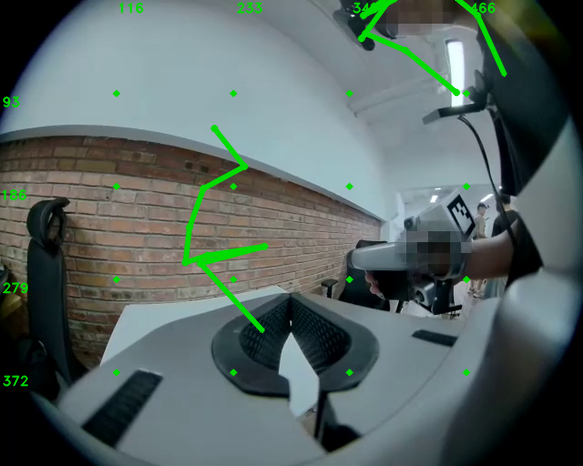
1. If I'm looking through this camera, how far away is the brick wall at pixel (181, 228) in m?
0.487 m
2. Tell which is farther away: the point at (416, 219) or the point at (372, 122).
the point at (372, 122)
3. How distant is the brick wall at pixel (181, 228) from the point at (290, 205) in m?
0.630 m
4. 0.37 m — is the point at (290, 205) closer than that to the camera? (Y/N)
N
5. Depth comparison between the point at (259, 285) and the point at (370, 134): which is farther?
the point at (370, 134)
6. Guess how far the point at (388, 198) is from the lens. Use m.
2.518 m
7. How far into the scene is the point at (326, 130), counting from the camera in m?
0.950 m
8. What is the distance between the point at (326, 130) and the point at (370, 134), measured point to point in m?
1.651 m
